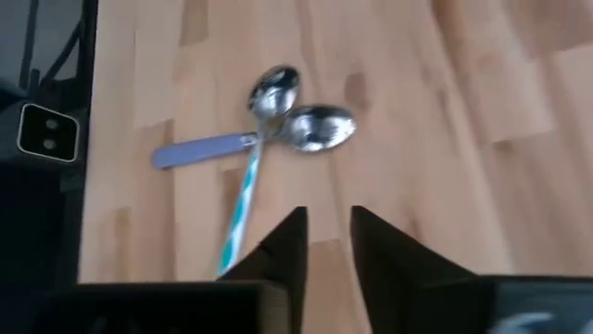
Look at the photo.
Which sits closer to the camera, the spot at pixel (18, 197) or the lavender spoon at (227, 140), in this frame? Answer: lavender spoon at (227, 140)
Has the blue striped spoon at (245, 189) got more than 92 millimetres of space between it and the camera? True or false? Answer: True
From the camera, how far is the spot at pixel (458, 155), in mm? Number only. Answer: 187
